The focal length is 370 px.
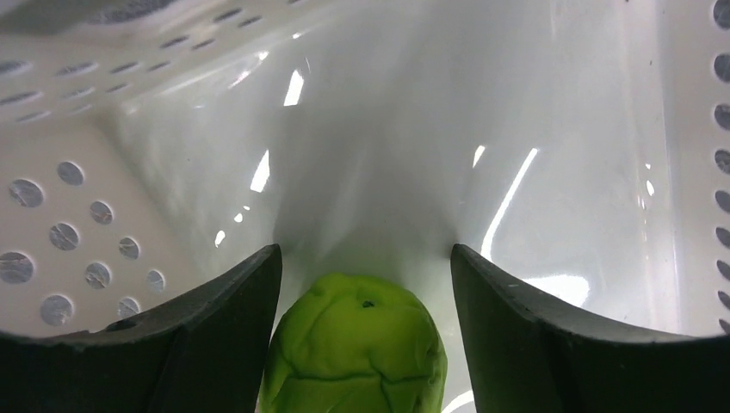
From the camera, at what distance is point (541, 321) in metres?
0.076

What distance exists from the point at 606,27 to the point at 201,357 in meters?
0.149

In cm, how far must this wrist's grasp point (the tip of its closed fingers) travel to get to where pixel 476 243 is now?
4.5

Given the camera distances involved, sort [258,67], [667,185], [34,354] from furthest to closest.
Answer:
[667,185] > [258,67] > [34,354]

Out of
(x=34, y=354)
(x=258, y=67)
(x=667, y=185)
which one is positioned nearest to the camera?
(x=34, y=354)

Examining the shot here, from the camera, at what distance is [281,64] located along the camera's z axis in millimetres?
122

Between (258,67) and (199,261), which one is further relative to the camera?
(199,261)

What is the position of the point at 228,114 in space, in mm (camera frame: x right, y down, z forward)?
(-49, -32, 129)

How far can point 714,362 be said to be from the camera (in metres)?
0.040

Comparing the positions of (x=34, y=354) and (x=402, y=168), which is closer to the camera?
(x=34, y=354)

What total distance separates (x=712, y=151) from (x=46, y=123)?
205 mm

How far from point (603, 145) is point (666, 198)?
0.038m

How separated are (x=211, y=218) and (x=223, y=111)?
0.141 ft

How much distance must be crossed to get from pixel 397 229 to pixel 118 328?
0.097m

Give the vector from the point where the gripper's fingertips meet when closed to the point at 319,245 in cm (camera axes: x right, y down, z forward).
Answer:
(-1.9, -0.3, 0.2)

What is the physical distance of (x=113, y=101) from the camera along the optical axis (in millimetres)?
120

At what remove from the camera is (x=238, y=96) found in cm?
12.6

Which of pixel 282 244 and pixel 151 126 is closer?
pixel 151 126

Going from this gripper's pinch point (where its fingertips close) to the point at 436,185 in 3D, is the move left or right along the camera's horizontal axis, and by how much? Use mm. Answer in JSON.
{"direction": "right", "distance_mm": 26}

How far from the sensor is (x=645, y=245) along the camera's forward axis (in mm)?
153

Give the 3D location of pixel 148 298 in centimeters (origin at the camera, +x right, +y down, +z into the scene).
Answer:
(-7.6, 3.1, 12.7)

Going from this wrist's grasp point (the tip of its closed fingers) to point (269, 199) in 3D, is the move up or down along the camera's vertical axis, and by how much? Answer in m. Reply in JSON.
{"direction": "up", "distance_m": 0.022}

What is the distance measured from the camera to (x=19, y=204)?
0.318ft

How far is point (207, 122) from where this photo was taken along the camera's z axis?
130mm

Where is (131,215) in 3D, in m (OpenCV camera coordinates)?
(-0.085, 0.003, 0.131)

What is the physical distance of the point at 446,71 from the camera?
4.87 inches

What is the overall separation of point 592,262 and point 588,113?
0.064 meters
